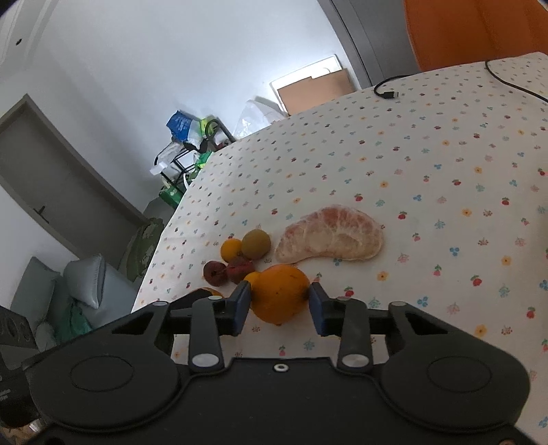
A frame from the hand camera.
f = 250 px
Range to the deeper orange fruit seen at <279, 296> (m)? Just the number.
0.137
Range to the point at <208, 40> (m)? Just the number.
1.250
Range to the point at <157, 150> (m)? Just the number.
2.003
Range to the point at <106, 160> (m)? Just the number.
2.115
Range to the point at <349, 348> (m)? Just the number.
0.063
